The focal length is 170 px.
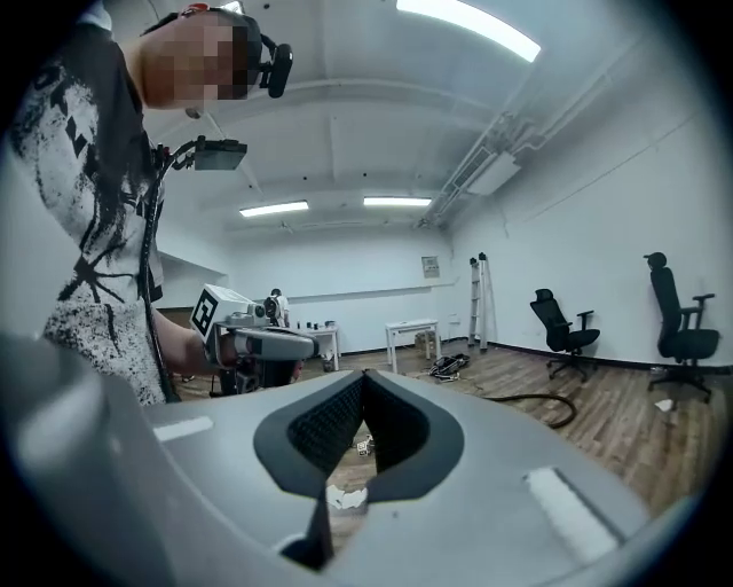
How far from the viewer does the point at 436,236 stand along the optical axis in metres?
4.137

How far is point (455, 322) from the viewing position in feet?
13.091

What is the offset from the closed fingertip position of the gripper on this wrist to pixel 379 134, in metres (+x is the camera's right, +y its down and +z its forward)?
(0.192, -2.159, 1.833)

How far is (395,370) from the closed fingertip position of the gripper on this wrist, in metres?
2.692

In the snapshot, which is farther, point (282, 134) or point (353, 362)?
point (353, 362)

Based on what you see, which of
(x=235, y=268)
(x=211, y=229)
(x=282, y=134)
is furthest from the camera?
(x=235, y=268)

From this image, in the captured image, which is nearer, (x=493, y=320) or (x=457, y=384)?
(x=457, y=384)

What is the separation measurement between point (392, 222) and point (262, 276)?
125.95 inches

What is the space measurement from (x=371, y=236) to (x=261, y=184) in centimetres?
247.8

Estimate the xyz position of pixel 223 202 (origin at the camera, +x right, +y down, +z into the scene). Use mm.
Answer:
(-2743, -1646, 2603)

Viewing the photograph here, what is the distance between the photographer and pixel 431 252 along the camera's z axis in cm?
407.5

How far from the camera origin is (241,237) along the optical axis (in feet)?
11.565

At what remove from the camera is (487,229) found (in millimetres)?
2856

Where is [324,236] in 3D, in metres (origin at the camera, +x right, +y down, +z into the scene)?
(-0.933, -1.146, 3.775)

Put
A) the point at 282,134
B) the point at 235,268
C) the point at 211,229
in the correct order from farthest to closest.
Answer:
the point at 235,268 → the point at 211,229 → the point at 282,134

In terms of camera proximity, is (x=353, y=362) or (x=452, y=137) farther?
(x=353, y=362)

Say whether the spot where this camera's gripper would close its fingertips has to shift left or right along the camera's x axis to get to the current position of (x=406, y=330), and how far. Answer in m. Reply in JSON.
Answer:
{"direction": "right", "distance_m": 0.611}

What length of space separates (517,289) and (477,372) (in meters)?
1.519

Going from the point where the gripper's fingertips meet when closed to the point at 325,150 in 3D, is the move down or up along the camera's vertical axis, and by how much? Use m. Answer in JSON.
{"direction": "up", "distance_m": 2.058}

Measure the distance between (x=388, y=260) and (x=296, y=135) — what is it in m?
2.935

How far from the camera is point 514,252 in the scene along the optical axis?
2.324 m

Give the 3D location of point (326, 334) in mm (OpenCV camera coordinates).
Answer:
(-728, 862, 3128)

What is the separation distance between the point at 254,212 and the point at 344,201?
169.5cm

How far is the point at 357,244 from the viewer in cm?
385.5

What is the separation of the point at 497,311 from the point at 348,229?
11.615ft

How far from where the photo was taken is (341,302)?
373.4cm

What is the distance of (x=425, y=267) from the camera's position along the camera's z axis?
13.191 ft
